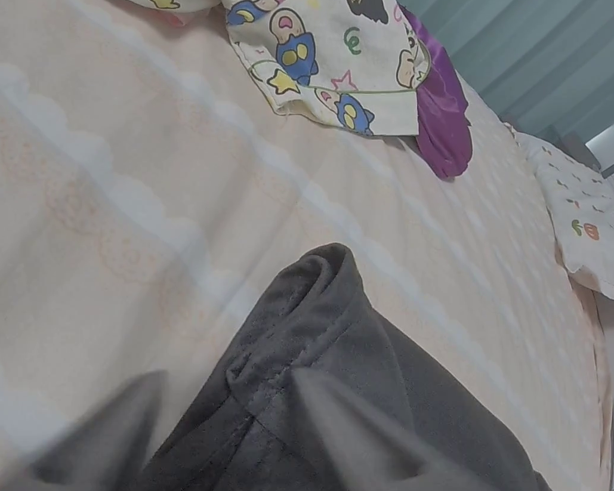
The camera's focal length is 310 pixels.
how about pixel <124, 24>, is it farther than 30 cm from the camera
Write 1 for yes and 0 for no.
0
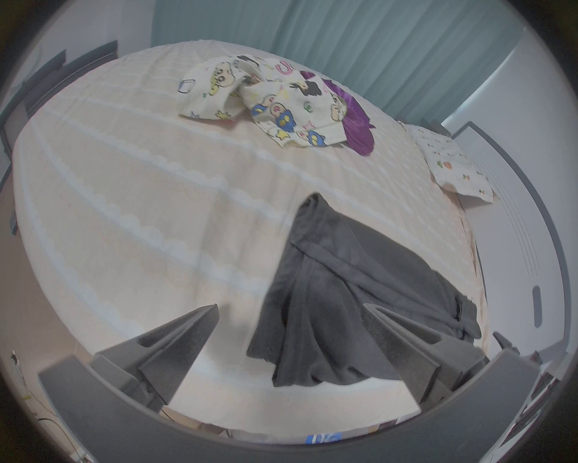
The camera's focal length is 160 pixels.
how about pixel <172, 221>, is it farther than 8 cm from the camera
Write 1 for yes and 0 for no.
1
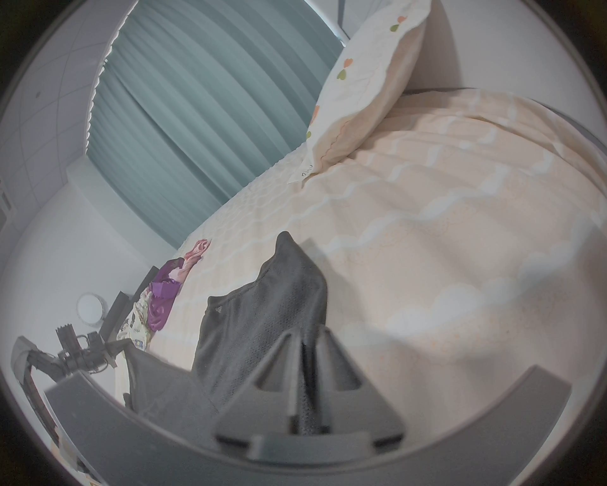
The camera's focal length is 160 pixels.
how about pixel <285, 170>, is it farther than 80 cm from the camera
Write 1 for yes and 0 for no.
0
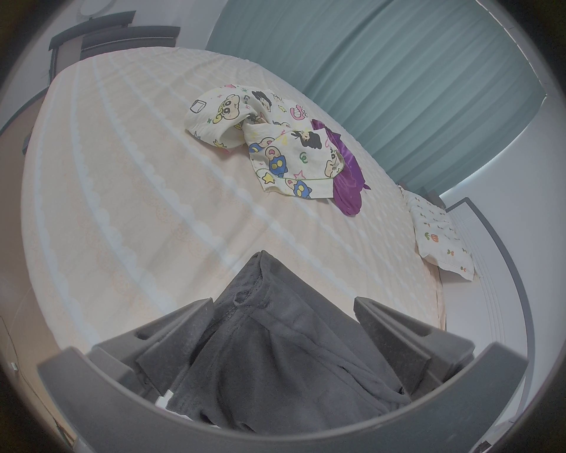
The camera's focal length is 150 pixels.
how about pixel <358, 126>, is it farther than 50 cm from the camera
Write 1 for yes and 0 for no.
1
